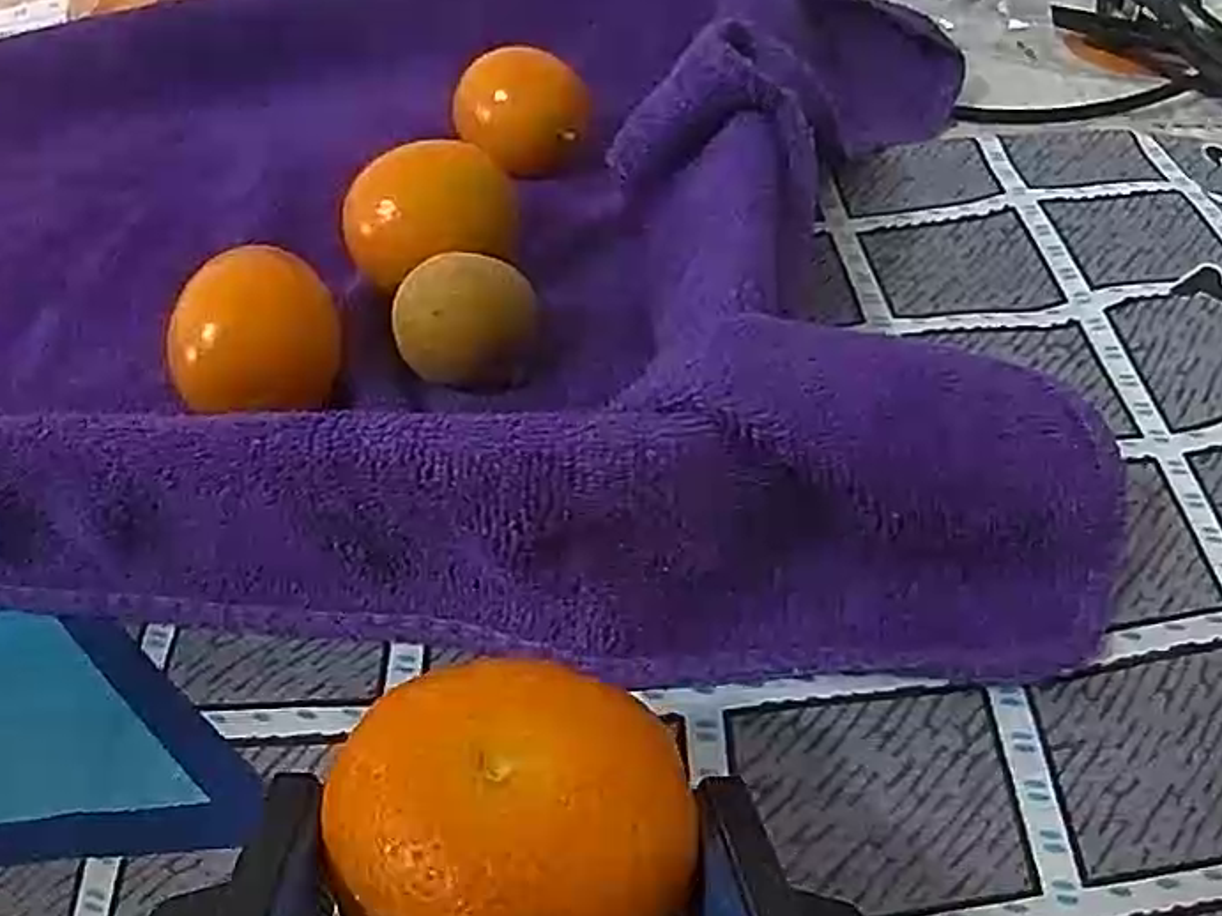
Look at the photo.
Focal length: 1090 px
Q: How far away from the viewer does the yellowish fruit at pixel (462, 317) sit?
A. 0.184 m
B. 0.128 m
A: A
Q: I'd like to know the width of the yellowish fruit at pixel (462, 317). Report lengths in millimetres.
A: 25 mm
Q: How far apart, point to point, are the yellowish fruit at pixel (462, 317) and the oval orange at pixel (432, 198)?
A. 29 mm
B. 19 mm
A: A
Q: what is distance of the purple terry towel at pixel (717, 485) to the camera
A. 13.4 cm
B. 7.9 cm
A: A
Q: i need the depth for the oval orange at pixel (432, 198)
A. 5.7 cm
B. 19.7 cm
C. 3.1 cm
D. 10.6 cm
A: B
